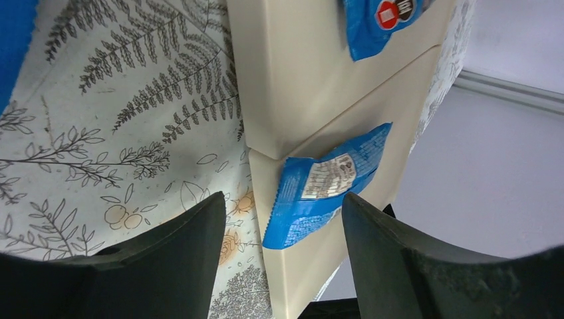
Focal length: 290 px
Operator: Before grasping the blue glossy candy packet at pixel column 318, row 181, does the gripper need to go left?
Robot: no
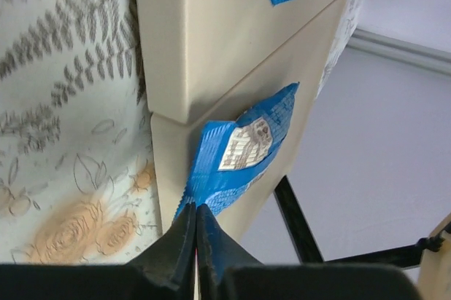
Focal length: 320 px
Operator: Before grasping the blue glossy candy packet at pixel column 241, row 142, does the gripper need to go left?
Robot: no
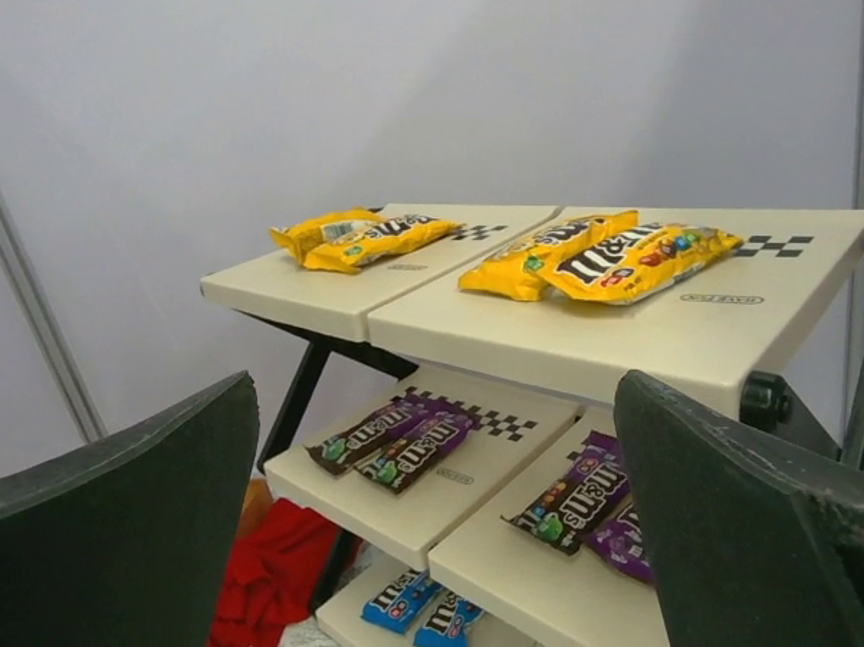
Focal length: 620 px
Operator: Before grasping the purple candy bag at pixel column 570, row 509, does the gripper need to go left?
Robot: no
